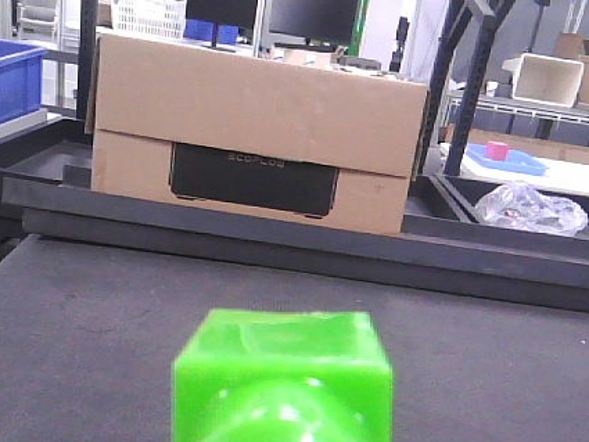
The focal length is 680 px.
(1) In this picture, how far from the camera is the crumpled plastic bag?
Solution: Approximately 1659 mm.
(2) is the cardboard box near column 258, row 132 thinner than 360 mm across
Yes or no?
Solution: Yes.
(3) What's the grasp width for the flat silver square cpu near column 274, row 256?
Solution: Not visible.
